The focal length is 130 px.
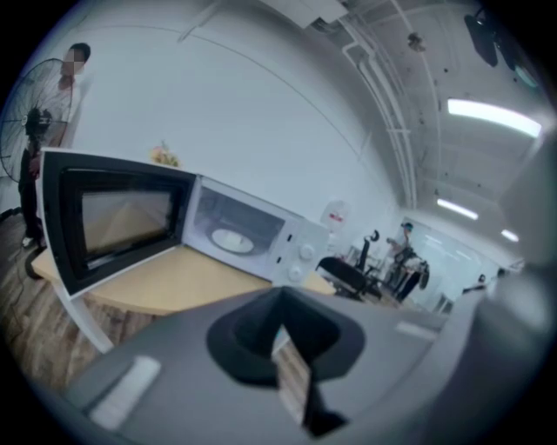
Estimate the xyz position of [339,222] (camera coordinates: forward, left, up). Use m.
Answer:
(1.713, -0.817, -0.003)

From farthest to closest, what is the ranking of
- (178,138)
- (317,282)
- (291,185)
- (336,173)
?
1. (336,173)
2. (291,185)
3. (178,138)
4. (317,282)

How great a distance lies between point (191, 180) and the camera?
31.2cm

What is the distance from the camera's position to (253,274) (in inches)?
15.79

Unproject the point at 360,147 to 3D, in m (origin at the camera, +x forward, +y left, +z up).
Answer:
(1.793, -1.321, 1.232)

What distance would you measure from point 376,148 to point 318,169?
1.753 m

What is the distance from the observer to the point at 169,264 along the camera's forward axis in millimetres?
279

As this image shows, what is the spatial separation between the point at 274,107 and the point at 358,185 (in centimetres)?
179.0

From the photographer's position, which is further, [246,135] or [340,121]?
[340,121]

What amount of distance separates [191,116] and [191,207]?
0.917 meters

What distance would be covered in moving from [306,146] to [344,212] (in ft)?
3.278

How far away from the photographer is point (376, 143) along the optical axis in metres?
2.005

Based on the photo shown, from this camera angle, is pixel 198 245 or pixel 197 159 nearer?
pixel 198 245

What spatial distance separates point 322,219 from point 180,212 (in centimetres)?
166.8

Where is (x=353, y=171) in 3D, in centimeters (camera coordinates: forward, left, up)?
(185.3, -116.4, 80.0)

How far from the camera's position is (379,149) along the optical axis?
6.990 ft

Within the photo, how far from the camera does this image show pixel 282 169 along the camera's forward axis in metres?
1.231

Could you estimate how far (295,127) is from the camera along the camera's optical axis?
3.770 feet

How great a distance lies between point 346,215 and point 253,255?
1678 mm

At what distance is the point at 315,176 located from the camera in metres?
1.478

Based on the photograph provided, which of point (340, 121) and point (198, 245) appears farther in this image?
point (340, 121)

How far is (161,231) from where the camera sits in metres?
0.285

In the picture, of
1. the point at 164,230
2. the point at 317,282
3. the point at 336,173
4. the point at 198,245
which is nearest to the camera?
the point at 164,230
